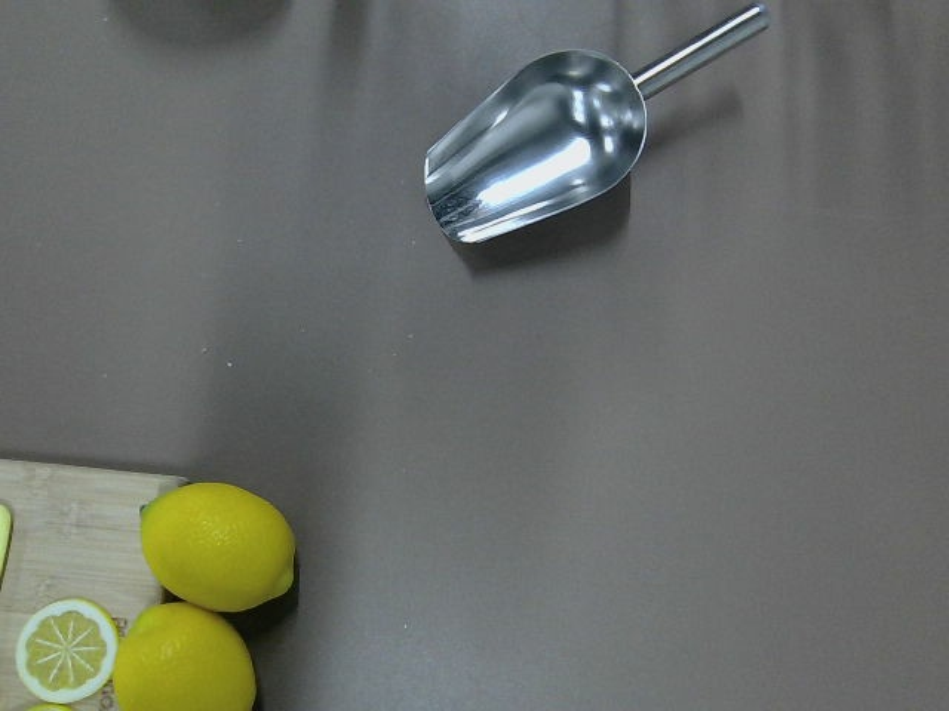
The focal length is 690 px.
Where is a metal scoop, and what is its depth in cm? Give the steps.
Position in the image: (558, 134)
Endpoints: (428, 196), (766, 27)
Size in pixels = √((766 − 428)² + (196 − 27)²) = 378 px
Actual size ≈ 23.9 cm
Distance from the camera = focal length × actual size ÷ size in pixels = 690 × 23.9 ÷ 378 = 43.6 cm
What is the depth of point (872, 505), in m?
0.441
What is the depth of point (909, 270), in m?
0.462
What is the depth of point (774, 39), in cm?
48.4
